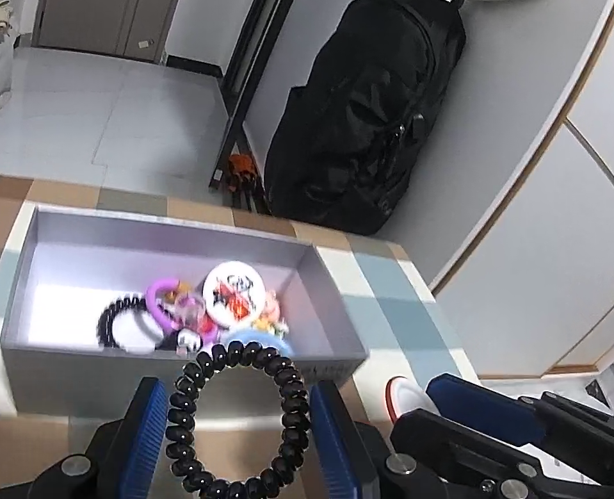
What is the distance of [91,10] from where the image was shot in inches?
69.76

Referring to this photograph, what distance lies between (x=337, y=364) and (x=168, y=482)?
106mm

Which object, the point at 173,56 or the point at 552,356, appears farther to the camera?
the point at 173,56

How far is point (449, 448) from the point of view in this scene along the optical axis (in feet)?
0.357

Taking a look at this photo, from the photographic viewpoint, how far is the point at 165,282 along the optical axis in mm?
233

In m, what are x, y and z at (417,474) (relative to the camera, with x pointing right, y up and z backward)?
(0.026, -0.047, -0.074)

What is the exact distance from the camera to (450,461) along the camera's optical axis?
0.106 meters

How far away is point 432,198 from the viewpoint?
1.890 feet

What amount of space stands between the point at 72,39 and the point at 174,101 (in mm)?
957

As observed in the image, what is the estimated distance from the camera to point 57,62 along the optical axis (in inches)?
64.90

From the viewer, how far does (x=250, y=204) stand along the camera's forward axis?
116.8cm

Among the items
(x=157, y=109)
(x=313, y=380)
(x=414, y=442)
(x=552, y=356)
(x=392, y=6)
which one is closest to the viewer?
(x=414, y=442)

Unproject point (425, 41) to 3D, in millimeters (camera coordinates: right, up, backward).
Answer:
(170, 281, -468)

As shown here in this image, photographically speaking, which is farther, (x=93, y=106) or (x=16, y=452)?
(x=93, y=106)

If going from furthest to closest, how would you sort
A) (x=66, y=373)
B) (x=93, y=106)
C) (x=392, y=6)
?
(x=93, y=106)
(x=392, y=6)
(x=66, y=373)

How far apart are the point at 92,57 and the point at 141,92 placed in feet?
1.981

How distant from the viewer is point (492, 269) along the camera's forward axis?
1.888 feet

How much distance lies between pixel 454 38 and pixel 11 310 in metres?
0.608

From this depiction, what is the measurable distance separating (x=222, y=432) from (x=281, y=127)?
1.995ft

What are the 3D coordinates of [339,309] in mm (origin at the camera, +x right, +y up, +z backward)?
(20, -35, -235)

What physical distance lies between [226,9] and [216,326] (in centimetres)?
237.9

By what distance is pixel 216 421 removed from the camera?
20.0 centimetres

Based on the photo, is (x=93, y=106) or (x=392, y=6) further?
(x=93, y=106)
